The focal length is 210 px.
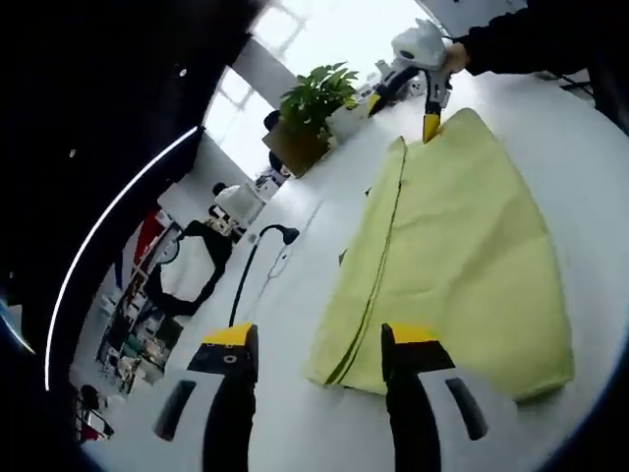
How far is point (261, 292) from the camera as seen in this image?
1.119ft

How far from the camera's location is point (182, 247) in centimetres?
82.8

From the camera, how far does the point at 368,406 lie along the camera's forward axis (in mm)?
98

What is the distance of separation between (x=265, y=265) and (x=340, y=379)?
1.086ft

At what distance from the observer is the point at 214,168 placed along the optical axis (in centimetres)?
425.6

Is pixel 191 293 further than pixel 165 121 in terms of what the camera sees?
No

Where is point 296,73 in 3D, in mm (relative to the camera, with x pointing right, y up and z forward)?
(-324, 2063, 2056)

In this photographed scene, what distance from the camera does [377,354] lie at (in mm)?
119

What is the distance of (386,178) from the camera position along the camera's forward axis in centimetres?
29.7

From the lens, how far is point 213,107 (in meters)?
2.93

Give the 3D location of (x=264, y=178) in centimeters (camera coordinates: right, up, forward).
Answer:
(-95.6, 93.1, 331.6)

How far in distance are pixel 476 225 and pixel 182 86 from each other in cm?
341.3

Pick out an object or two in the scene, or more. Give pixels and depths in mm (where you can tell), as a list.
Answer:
- white worktop [294, 432]
- folded yellow garment [447, 256]: 136 mm

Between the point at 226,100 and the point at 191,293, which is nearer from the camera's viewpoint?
the point at 191,293

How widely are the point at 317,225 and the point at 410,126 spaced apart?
32.1cm

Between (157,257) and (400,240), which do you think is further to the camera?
(157,257)

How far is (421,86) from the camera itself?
54.7 centimetres

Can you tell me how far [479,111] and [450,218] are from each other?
0.27m
